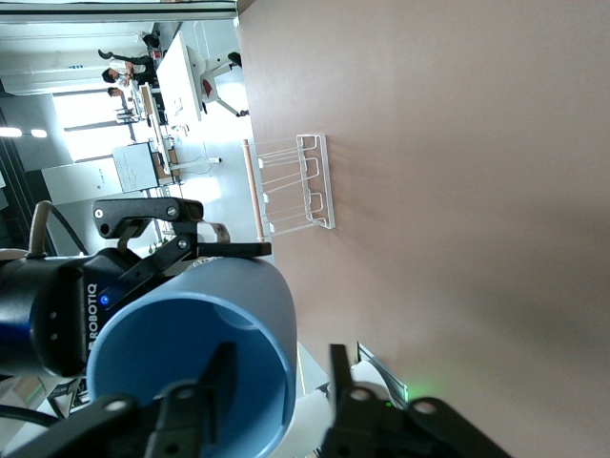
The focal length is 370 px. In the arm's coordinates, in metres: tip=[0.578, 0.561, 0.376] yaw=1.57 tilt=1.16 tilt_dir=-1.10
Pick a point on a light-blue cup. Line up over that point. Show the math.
Light-blue cup: at (159, 343)
Going straight down, the gripper lands: right of the picture
Offset right in the picture: about -0.048 m
Offset up in the picture: about -0.009 m
Picture right, in the arm's axes = (cos(yaw), sin(yaw)) = (cos(1.57), sin(1.57)) = (0.001, 1.000)
Picture up, in the arm's axes = (-sin(yaw), cos(yaw)) = (-1.000, 0.001)
Move = offset right * picture right + offset up * picture up = -0.048 * (0.001, 1.000) + (-0.009) * (-1.000, 0.001) = (0.009, -0.048) m
New position = tip + move = (0.578, 0.561) + (0.009, -0.048) = (0.587, 0.513) m
Distance to move = sqrt(0.009^2 + (-0.048)^2) = 0.049 m
Lined up already (within 0.02 m)? 0.049 >= 0.02, so no
